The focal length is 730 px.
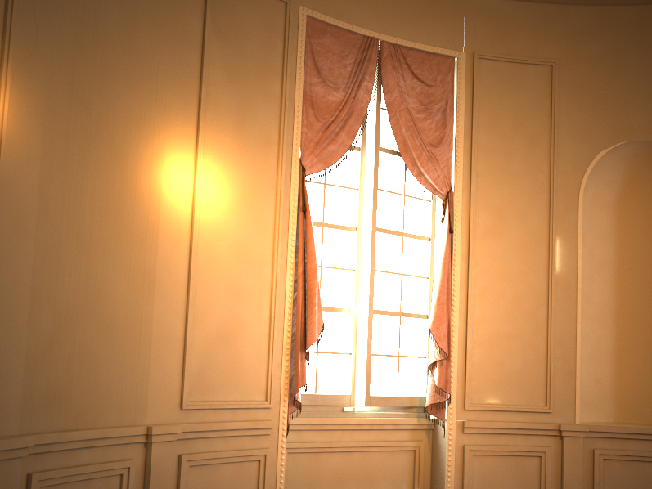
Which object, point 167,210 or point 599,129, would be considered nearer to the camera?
point 167,210

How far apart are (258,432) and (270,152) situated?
6.09 ft

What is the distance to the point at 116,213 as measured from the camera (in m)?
4.00

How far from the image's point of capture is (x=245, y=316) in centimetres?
469

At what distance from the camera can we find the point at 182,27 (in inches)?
178

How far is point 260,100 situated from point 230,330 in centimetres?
155

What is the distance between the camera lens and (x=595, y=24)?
5.95m

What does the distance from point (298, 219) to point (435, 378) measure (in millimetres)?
1571

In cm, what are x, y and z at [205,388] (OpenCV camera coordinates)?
(-74, 88, 442)

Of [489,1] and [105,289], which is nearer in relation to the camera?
[105,289]

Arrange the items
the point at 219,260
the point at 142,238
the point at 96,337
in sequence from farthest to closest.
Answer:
1. the point at 219,260
2. the point at 142,238
3. the point at 96,337

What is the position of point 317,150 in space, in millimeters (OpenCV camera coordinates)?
(-55, -655, 5188)

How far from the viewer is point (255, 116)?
491 cm

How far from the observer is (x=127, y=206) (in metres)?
4.06

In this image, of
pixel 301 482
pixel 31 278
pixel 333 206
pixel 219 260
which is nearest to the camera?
pixel 31 278

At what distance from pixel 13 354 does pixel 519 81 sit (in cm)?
430

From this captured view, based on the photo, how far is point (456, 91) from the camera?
18.9 feet

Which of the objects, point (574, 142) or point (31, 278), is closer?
point (31, 278)

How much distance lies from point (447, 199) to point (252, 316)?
187 cm

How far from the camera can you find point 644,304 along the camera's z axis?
19.4 feet

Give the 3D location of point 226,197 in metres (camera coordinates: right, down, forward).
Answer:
(-0.63, -0.29, 4.67)

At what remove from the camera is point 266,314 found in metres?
4.80

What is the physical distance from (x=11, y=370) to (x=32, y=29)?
62.1 inches
